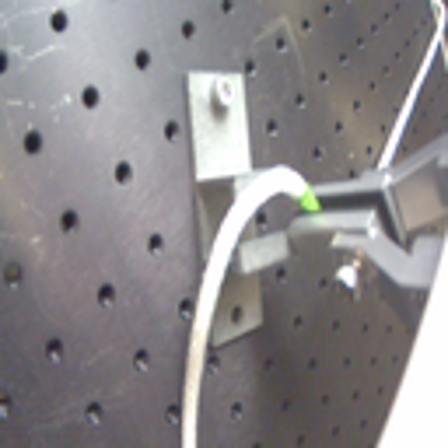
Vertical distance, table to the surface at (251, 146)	0 mm
